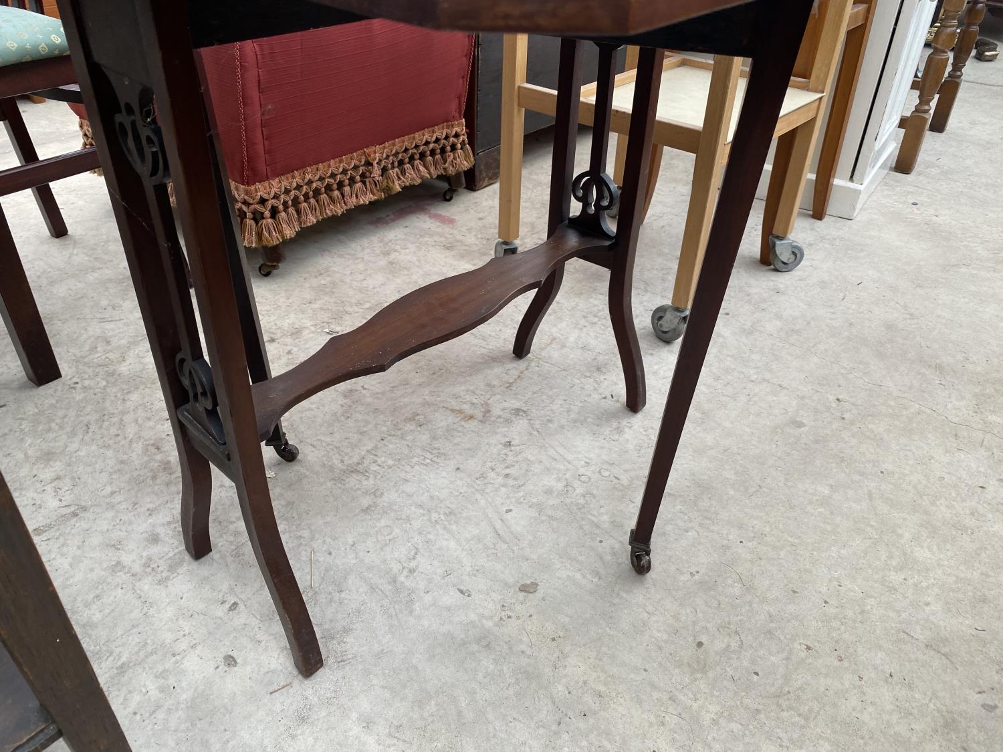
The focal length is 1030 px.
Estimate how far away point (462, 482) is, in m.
1.379
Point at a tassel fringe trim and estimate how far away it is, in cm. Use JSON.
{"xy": [341, 182], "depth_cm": 188.1}
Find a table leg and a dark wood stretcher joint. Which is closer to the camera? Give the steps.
Table leg: at (633, 222), depth ~ 139.0 cm
Dark wood stretcher joint: at (419, 324), depth ~ 124.8 cm
Depths: 124.8 < 139.0
Closer to the camera: dark wood stretcher joint
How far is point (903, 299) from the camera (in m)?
1.801
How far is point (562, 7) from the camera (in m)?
0.736
